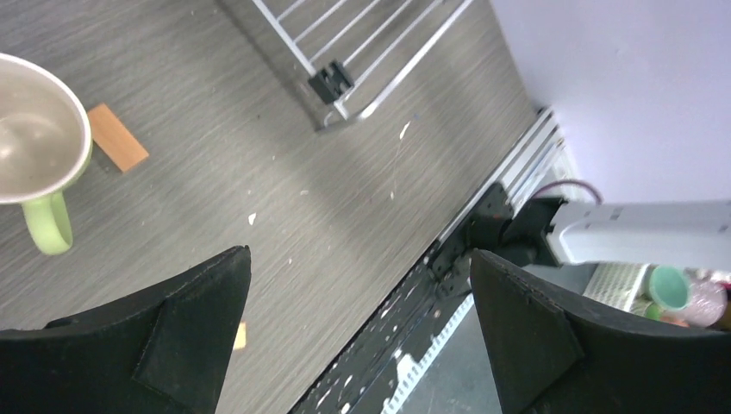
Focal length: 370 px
Nudging the rectangular wooden block @ (122, 148) sideways with fingers on its right side in the camera's view: away from the gripper or toward the gripper?
A) away from the gripper B) toward the gripper
=> A
If this image were spun half a turn, would the gripper appear right of the glossy lime green mug?
A) no B) yes
=> A
Say someone nudges the glossy lime green mug straight away from the middle of the picture. Would it slide left or right?
A) right B) left
=> B
